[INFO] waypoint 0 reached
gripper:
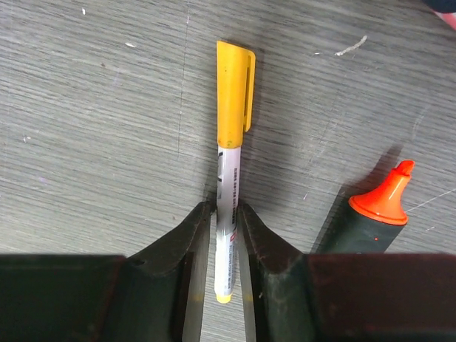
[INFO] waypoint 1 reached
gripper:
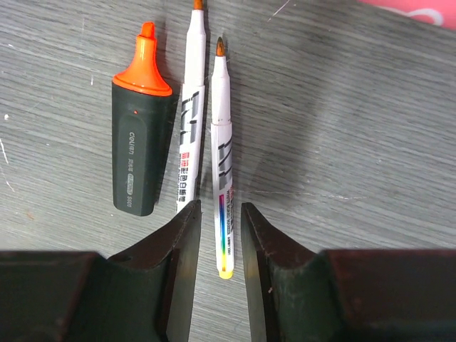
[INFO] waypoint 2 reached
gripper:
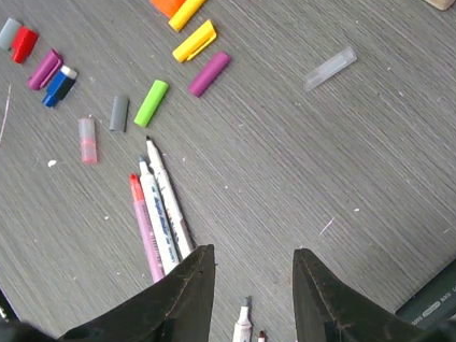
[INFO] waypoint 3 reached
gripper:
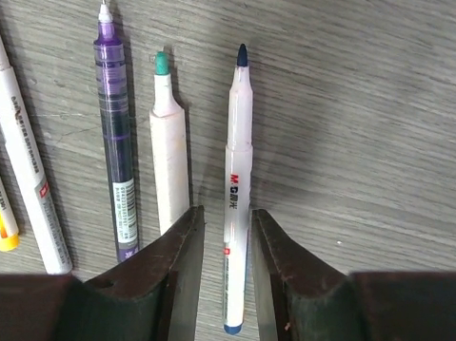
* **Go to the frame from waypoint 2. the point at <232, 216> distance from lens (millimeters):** 333
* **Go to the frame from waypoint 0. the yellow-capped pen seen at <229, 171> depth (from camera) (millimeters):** 132
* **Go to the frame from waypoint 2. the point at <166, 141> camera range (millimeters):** 365
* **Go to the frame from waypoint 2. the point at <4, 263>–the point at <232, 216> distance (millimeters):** 230
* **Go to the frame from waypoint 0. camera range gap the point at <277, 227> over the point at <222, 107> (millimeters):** 35
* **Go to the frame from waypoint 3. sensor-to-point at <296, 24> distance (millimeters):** 119
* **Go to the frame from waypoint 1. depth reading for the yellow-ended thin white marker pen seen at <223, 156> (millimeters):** 138
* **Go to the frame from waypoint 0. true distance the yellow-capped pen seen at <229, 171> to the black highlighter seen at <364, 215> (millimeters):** 62
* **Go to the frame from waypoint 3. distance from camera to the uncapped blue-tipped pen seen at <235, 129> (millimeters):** 130
